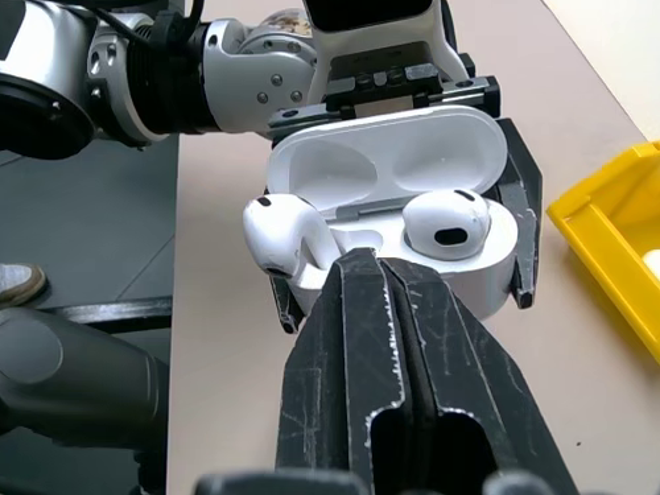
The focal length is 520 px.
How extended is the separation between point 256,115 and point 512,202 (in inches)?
6.43

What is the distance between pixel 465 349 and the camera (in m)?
0.07

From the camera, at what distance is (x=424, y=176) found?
0.13 metres

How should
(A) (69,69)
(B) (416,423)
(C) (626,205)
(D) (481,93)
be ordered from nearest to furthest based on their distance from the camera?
(B) (416,423)
(D) (481,93)
(A) (69,69)
(C) (626,205)

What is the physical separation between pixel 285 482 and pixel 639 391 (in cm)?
30.3

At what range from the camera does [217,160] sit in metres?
0.37

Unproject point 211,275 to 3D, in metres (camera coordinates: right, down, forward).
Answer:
(-0.071, 0.017, 0.315)

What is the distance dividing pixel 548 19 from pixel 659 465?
1.556 ft

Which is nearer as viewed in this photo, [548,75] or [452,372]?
[452,372]

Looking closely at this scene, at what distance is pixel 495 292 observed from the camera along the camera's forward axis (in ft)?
0.40

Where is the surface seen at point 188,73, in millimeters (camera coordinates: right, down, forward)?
(-71, -88, 260)

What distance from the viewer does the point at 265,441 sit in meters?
0.26

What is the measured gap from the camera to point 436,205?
0.380ft

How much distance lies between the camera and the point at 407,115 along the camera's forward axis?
0.414ft

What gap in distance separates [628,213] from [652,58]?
281 mm

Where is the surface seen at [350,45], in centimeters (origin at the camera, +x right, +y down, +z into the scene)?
(0.7, -6.8, 17.3)

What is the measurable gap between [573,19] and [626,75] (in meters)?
0.11

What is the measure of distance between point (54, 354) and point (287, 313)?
0.32 metres

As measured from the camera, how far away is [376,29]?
168mm

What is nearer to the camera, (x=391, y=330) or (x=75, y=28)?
(x=391, y=330)

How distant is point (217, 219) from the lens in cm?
34.2

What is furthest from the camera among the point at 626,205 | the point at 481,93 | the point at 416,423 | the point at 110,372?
the point at 110,372

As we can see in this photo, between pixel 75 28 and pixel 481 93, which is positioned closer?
pixel 481 93
